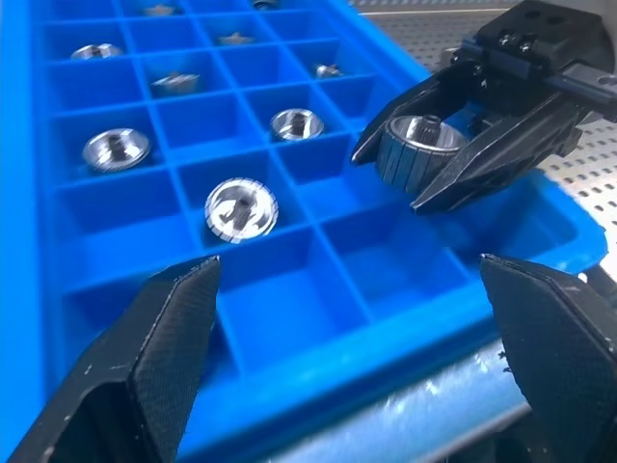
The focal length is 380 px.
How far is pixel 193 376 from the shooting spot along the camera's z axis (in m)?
0.082

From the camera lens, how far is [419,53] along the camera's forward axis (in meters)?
0.442

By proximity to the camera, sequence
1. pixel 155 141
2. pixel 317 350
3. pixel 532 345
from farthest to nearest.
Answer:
pixel 155 141 > pixel 317 350 > pixel 532 345

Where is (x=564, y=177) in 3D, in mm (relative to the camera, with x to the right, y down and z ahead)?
(232, -51, 335)

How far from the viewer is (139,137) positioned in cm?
21.9

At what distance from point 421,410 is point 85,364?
157 millimetres

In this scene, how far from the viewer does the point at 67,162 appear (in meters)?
0.202

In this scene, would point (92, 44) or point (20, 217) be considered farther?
point (92, 44)

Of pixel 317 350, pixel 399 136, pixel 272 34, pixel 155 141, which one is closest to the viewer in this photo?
pixel 317 350

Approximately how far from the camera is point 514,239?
201mm

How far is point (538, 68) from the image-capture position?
0.503 ft

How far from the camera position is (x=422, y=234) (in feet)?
0.640

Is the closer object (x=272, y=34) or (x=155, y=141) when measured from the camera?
(x=155, y=141)

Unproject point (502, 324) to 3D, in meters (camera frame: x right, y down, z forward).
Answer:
(0.049, 0.023, 0.093)

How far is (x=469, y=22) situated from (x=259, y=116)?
0.431m

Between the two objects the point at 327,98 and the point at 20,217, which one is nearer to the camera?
the point at 20,217

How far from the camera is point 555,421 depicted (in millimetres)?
72

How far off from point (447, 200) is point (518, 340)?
8.3cm

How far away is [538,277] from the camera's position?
81 millimetres

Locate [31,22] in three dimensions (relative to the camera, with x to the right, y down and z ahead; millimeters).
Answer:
(-172, -132, 234)

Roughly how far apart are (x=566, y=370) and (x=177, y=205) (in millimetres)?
188

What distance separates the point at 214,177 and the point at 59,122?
88 mm

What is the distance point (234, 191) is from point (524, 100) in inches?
5.70
